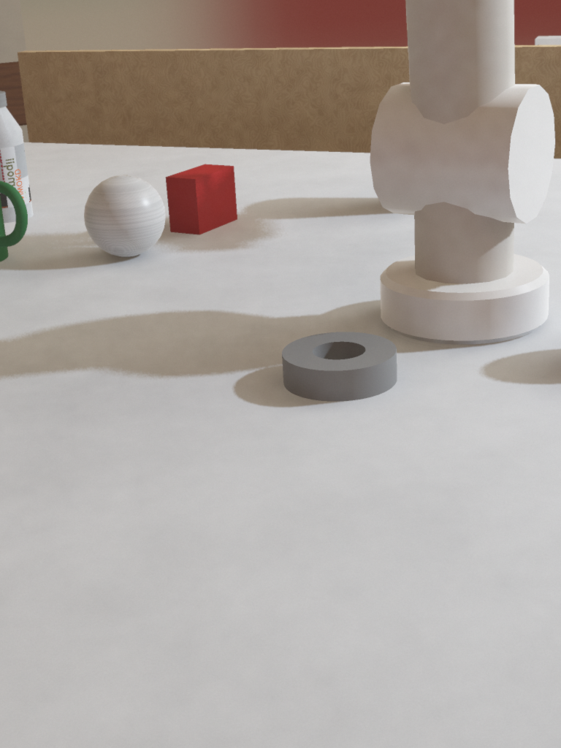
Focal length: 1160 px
Checking the ball at (124, 215) against the point at (502, 309), the farther from the camera turns out to be the ball at (124, 215).
Out of the block at (201, 199) and the point at (454, 736), closest to the camera is the point at (454, 736).
Seen from the camera, the point at (502, 420) lies at a depth of 63.6 cm.
